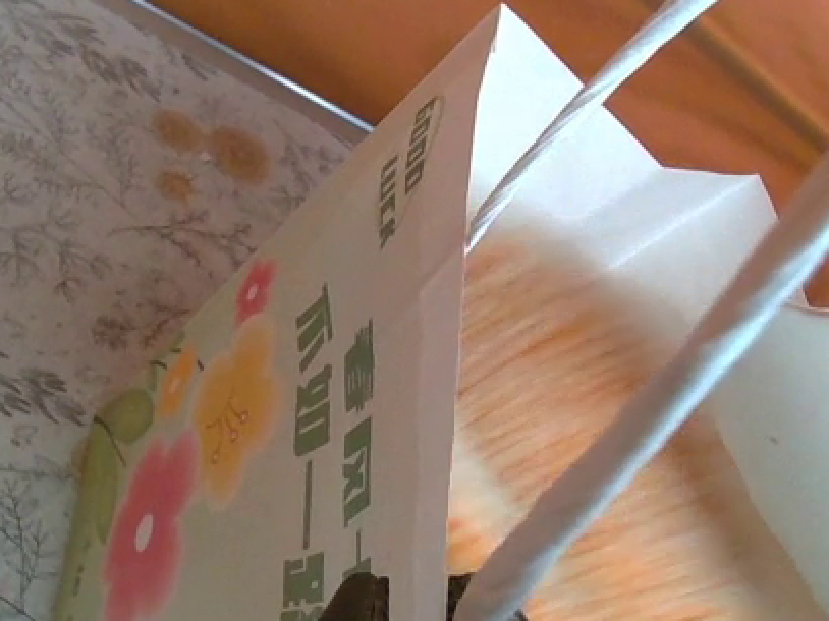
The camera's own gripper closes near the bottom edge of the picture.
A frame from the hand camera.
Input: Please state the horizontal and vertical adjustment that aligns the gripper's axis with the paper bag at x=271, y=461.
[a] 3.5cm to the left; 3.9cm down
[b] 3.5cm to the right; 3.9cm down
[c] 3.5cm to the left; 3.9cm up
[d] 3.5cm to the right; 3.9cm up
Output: [a] 3.5cm to the left; 3.9cm down
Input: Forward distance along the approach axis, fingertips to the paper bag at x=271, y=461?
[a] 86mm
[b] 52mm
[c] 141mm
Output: [a] 86mm
